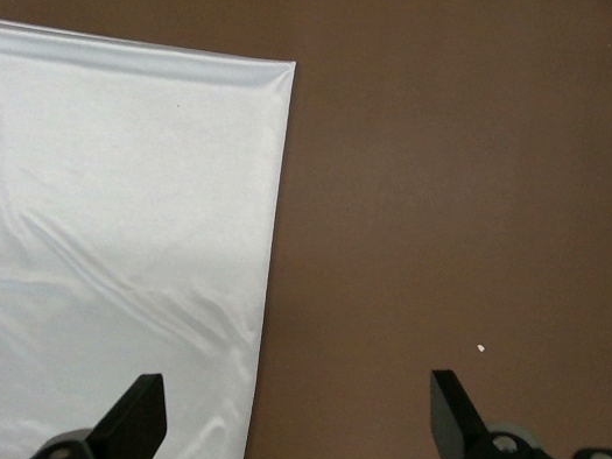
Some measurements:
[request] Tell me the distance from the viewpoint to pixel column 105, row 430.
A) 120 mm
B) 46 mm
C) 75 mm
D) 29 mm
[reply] A) 120 mm
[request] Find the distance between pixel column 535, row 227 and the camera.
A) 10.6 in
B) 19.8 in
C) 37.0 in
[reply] B) 19.8 in
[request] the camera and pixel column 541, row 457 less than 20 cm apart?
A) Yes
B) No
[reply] A) Yes
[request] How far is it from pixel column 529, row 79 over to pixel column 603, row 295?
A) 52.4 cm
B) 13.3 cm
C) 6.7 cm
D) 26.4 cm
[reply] D) 26.4 cm
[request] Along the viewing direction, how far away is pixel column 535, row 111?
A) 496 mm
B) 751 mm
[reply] A) 496 mm
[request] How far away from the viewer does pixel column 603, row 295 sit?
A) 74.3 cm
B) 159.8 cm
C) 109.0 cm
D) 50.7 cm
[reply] D) 50.7 cm
